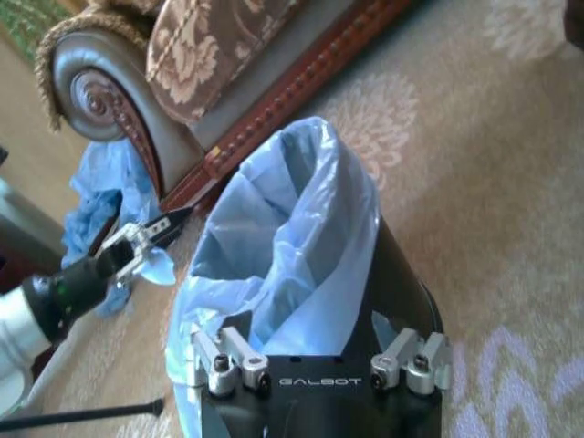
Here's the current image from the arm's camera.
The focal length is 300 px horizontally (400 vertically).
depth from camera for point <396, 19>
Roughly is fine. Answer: 94 cm
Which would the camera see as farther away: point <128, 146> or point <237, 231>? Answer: point <128, 146>
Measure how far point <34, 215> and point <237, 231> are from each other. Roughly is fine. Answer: 235 cm
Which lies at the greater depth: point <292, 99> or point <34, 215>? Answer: point <34, 215>
